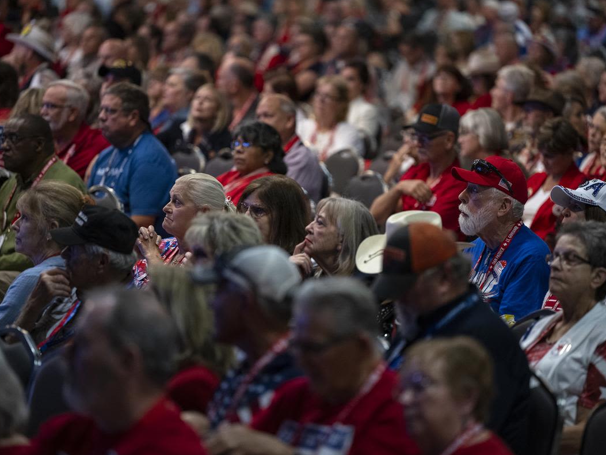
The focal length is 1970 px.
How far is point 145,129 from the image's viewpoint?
1269cm

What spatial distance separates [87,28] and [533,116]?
787 centimetres

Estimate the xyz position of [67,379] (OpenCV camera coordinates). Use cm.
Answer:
(-62, 40, 514)

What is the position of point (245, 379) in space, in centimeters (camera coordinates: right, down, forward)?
(-16, 43, 563)

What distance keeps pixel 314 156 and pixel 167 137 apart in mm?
3003

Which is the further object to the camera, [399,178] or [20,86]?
[20,86]

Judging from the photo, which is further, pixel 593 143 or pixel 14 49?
pixel 14 49

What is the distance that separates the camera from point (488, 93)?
19.0 m

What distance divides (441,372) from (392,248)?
1342 mm

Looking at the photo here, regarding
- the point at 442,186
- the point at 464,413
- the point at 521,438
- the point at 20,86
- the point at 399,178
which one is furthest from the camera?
the point at 20,86

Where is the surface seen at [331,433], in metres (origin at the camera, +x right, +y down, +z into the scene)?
(0.07, 0.53, 5.07)

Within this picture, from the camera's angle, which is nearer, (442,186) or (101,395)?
(101,395)

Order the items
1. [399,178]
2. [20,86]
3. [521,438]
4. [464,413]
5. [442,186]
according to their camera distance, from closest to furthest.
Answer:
[464,413]
[521,438]
[442,186]
[399,178]
[20,86]

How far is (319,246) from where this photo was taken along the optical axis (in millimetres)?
8820

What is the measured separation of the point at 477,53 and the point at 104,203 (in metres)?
9.55

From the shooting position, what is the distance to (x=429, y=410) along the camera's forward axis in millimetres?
4776

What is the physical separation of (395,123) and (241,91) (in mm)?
2618

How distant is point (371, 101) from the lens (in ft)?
66.6

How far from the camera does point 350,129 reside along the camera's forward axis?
16.5 meters

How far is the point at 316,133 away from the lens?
16.8 meters

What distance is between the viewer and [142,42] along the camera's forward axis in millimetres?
22694

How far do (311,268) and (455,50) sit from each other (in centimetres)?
1451

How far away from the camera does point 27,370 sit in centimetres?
687
